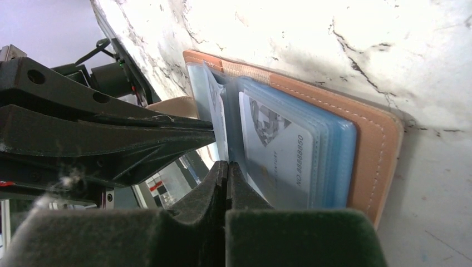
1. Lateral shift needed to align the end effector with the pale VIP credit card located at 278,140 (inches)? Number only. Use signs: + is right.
+0.9
